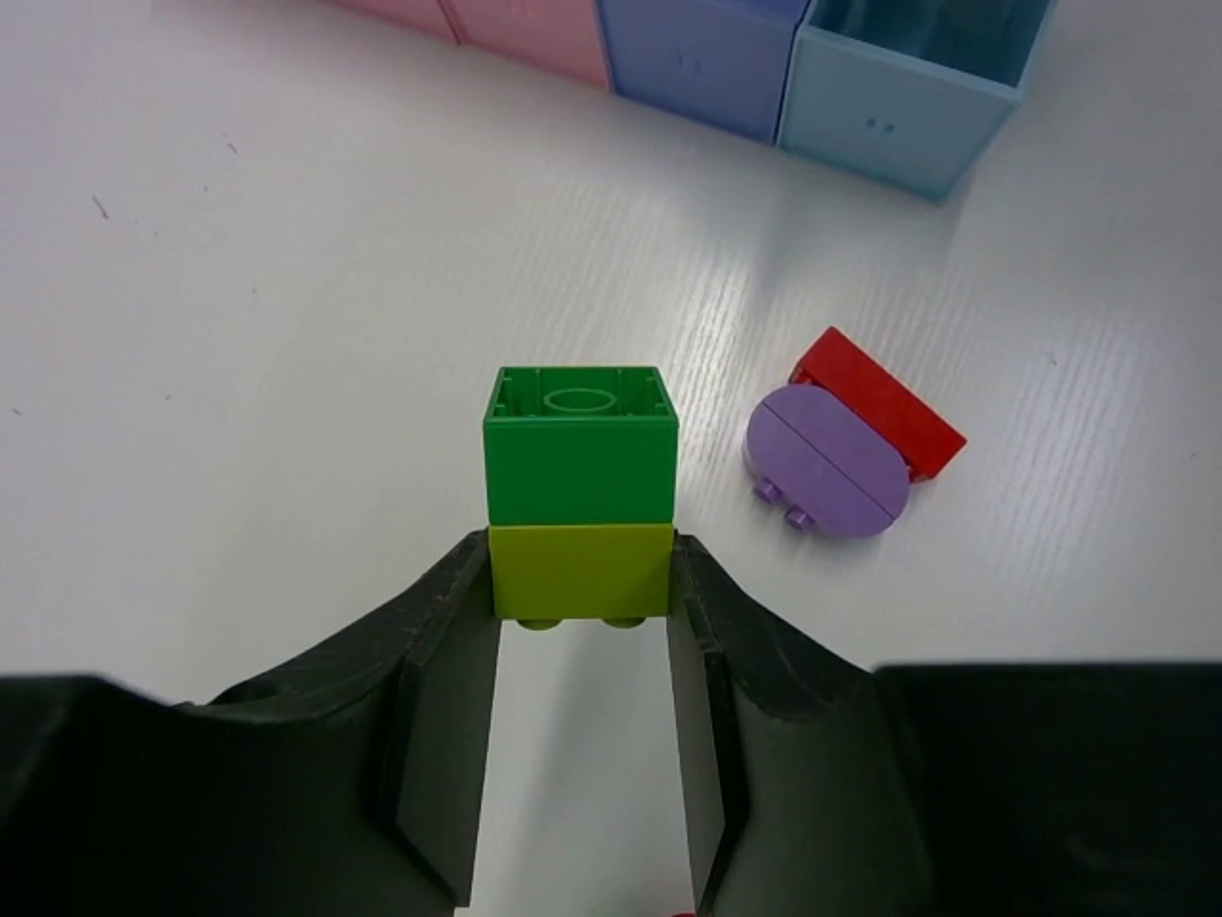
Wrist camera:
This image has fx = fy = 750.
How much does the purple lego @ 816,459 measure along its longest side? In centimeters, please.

About 6.1 cm

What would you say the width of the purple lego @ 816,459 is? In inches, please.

About 1.6 in

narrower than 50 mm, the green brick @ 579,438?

Yes

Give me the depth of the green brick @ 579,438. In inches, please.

About 4.7 in

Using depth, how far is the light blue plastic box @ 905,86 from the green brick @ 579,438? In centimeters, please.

About 19.8 cm

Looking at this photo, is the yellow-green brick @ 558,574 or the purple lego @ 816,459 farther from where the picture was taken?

The purple lego

